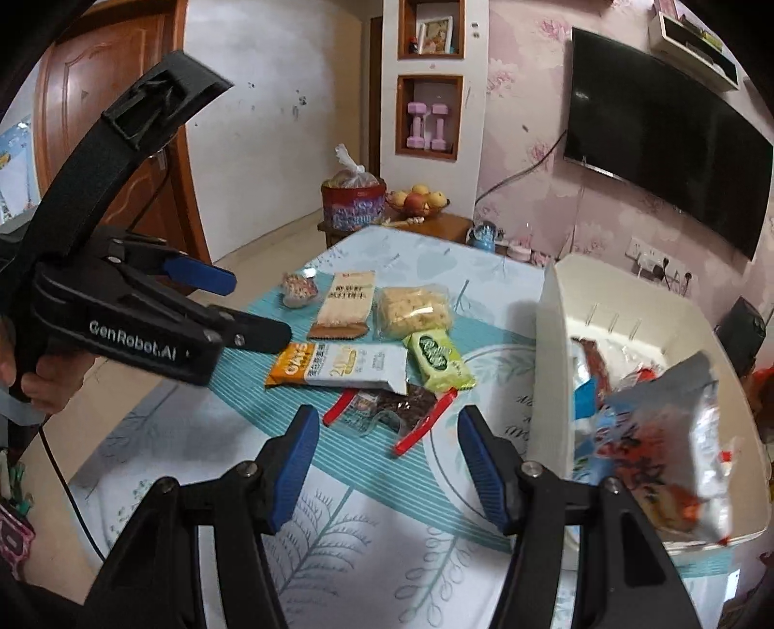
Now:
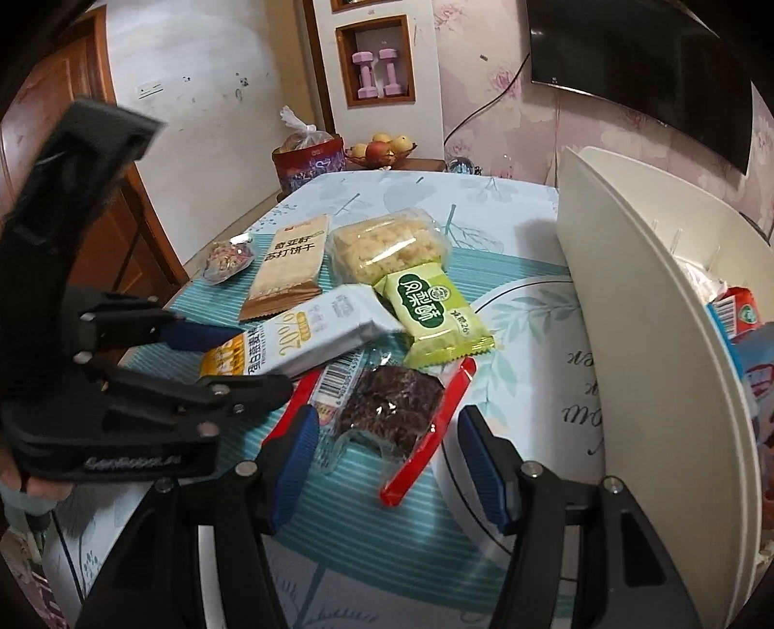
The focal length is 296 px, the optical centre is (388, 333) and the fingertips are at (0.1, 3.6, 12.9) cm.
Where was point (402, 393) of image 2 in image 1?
[413, 398]
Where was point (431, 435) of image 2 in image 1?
[426, 422]
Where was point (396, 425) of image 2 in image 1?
[408, 413]
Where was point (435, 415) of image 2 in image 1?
[429, 413]
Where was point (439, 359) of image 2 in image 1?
[437, 387]
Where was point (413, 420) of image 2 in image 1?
[418, 412]
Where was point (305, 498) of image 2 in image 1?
[342, 447]
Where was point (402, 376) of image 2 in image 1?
[415, 390]
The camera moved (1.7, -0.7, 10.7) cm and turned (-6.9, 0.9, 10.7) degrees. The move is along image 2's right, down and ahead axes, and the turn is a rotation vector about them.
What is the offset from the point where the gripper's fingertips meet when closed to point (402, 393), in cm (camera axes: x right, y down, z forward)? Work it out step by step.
In image 1: (413, 398)
Lens distortion: small
Without the rotation = (413, 398) rotated by (6.9, -0.9, -10.7) degrees = (416, 356)
Disparity in y = 356 - 393 = -37 px
Pixels from centre = 356 - 333 = 23 px
Depth = (focal length * move down - pixels from centre * move ahead) / disparity = (296 * (-0.7) - 23 * 10.7) / (-37) = (-207.2 - 246.1) / (-37) = -453.3 / (-37) = 12.3 cm
Right of the camera = (x - centre x) * depth / focal length = (402 - 388) * 12.3 / 296 = 0.6 cm
Down from the camera = (y - centre y) * depth / focal length = (393 - 333) * 12.3 / 296 = 2.5 cm
Offset = (right, down, depth) - fingertips = (0.6, 2.5, 12.3) - (0.1, 3.6, 12.9) = (0.5, -1.1, -0.6) cm
Between the fingers? maybe
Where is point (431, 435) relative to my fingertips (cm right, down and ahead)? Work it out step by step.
In image 1: (426, 422)
Lens distortion: small
Without the rotation = (426, 422) rotated by (6.9, -0.9, -10.7) degrees = (432, 377)
Disparity in y = 377 - 435 = -58 px
Pixels from centre = 377 - 333 = 44 px
Depth = (focal length * move down - pixels from centre * move ahead) / disparity = (296 * (-0.7) - 44 * 10.7) / (-58) = (-207.2 - 470.8) / (-58) = -678 / (-58) = 11.7 cm
Right of the camera: about 1.8 cm
Down from the camera: about 4.3 cm
Offset = (right, down, depth) - fingertips = (1.8, 4.3, 11.7) - (0.1, 3.6, 12.9) = (1.7, 0.7, -1.2) cm
Between the fingers? yes
